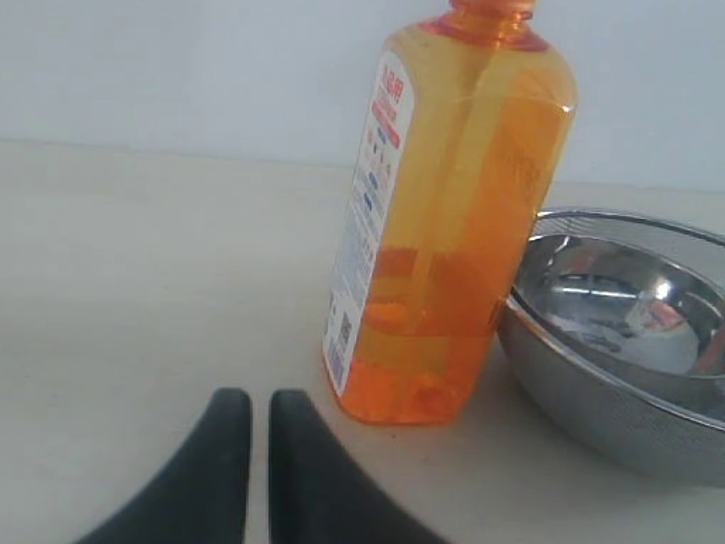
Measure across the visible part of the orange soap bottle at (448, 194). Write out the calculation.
Actual size ≈ 9.4 cm
Edge pixels: (355, 171), (534, 217)
Apparent size = √((534 - 355)² + (217 - 171)²) = 185 px
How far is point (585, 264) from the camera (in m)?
0.436
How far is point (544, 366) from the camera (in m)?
0.348
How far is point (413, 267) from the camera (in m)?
0.334
